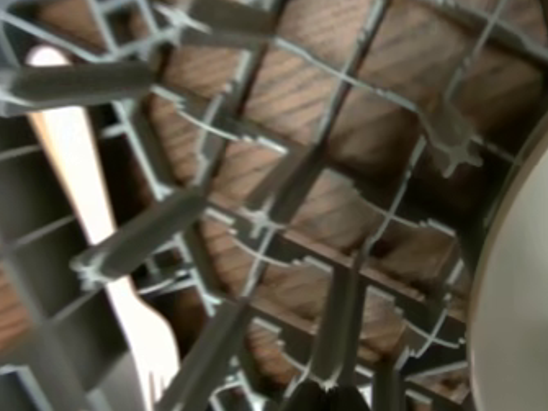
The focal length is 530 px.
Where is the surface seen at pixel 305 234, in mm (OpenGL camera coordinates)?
(14, -13, -234)

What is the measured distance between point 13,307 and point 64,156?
11.1 cm

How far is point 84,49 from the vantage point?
22.3cm

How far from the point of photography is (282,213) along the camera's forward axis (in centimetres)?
14.6

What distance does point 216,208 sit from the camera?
238 millimetres

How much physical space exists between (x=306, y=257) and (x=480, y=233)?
0.236 feet

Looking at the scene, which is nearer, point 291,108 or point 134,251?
point 134,251

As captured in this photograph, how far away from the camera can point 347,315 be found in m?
0.18

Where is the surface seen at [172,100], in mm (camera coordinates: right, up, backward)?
(-40, 42, -218)

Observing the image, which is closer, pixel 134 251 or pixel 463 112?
pixel 134 251

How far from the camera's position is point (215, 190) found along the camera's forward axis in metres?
0.24

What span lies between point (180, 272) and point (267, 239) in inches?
1.74

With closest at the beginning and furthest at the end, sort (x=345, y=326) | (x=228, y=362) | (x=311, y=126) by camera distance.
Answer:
1. (x=345, y=326)
2. (x=228, y=362)
3. (x=311, y=126)

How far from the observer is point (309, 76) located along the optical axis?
0.715 ft

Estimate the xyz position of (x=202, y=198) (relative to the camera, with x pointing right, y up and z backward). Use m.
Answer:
(-0.029, 0.002, -0.221)

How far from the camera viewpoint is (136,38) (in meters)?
0.23

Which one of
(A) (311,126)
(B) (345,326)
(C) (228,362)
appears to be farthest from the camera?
(A) (311,126)

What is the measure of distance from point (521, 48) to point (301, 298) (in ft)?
0.45

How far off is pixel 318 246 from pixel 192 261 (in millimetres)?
55

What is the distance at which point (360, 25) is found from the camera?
20.9 cm

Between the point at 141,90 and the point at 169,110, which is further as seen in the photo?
the point at 169,110

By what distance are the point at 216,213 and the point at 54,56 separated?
0.288 ft

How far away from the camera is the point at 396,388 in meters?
0.22
